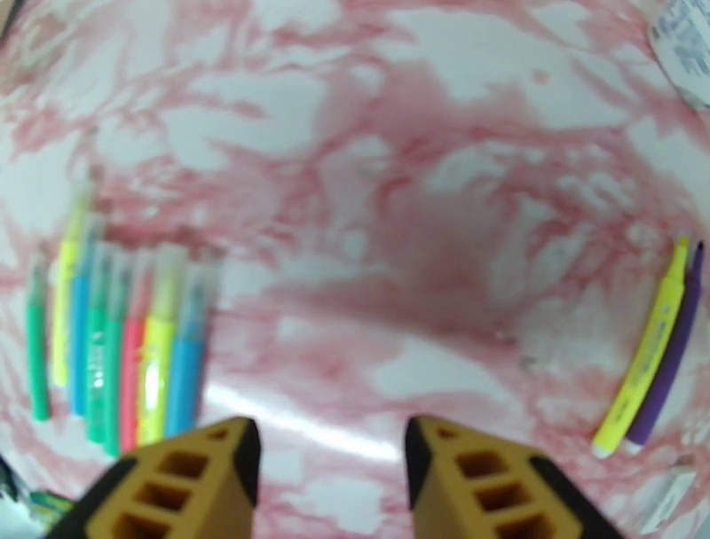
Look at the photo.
Relative to the yellow marker near <632, 386>, the blue pen near <94, 223> is, in the camera's directions, 282 millimeters left, 83 millimeters up and 44 millimeters forward.
to line up with the gripper, the yellow pen near <171, 262> should go in the frame to the right.
Vertical direction of the yellow marker near <632, 386> from the yellow pen near <171, 262> in the frame: down
